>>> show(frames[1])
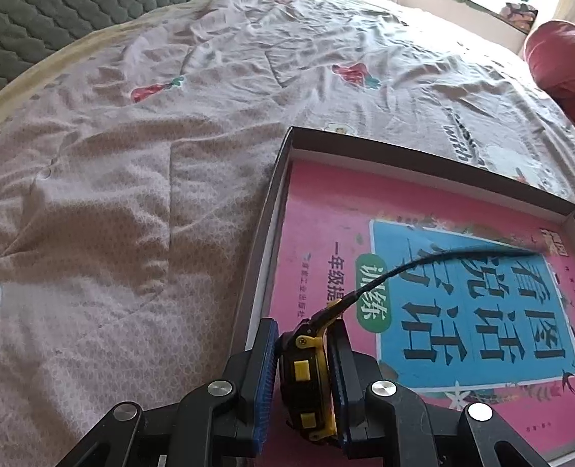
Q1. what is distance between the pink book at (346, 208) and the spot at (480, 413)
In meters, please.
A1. 0.162 m

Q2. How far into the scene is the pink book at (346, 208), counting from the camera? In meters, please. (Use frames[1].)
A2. 0.207 m

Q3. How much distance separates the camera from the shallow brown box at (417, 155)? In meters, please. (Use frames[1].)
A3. 0.221 m

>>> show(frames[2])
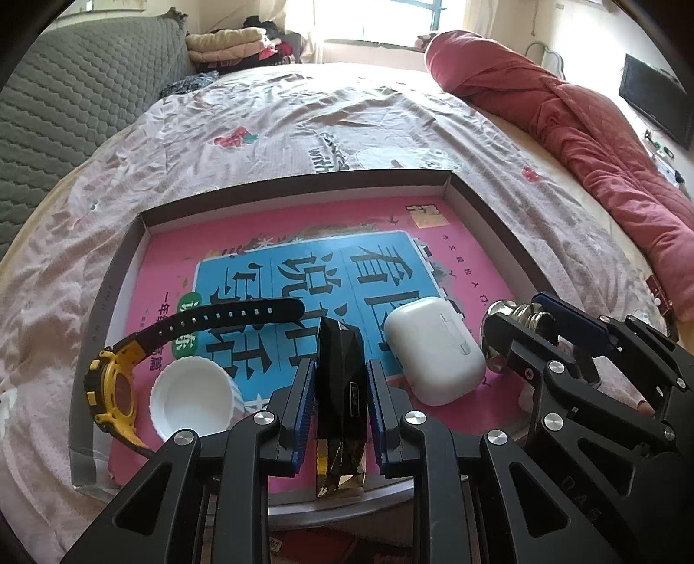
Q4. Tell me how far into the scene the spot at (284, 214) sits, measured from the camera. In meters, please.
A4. 0.215 m

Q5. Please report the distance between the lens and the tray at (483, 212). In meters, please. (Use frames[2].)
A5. 0.196 m

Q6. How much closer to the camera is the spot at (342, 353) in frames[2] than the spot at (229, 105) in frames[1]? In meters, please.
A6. 0.164 m

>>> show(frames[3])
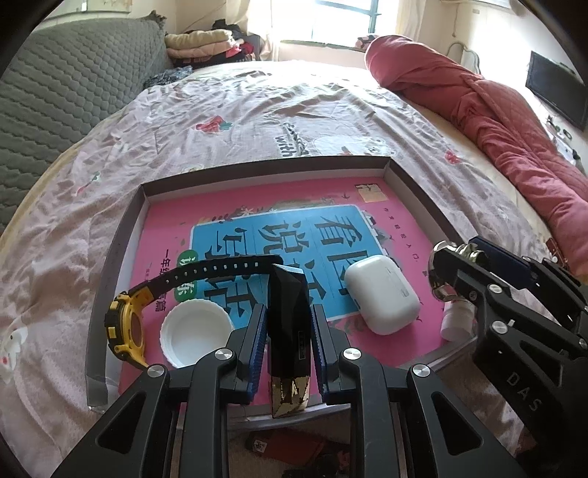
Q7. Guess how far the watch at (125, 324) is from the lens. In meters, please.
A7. 0.105 m

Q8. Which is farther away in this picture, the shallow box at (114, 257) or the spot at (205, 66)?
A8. the spot at (205, 66)

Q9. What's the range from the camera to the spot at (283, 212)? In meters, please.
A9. 0.216 m

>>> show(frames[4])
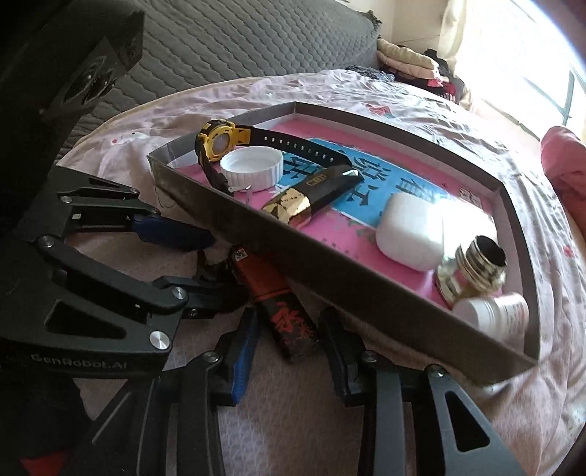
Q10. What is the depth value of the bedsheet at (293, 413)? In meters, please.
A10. 0.080 m

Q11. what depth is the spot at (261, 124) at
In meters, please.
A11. 0.245 m

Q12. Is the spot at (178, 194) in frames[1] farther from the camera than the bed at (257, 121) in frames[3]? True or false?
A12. false

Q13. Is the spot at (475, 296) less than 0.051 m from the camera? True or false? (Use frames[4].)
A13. false

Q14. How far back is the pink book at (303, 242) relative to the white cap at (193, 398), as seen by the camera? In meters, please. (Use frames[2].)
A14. 0.085 m

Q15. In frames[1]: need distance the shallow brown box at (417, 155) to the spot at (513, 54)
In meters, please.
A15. 1.582 m

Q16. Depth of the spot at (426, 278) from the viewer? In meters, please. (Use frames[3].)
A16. 0.171 m

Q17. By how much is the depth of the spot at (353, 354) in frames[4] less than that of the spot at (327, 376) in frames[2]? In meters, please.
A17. 0.030 m

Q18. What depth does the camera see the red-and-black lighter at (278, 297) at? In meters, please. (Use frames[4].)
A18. 0.111 m

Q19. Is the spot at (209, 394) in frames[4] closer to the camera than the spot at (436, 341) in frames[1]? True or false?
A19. true

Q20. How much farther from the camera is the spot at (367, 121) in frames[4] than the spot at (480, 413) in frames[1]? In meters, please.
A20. 0.174 m

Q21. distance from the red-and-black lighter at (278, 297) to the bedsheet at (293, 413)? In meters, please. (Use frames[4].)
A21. 0.057 m

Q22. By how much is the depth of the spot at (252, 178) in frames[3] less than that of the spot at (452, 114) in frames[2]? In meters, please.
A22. 0.230 m

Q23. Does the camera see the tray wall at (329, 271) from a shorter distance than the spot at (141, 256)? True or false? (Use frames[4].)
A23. true

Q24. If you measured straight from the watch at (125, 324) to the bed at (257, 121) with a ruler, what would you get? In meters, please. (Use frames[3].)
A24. 0.395 m

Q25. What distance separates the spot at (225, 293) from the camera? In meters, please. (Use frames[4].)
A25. 0.110 m

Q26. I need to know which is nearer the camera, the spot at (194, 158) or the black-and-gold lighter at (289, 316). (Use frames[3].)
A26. the black-and-gold lighter at (289, 316)

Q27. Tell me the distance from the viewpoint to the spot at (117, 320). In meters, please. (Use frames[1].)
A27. 0.140 m

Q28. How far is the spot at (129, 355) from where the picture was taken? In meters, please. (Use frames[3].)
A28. 0.098 m

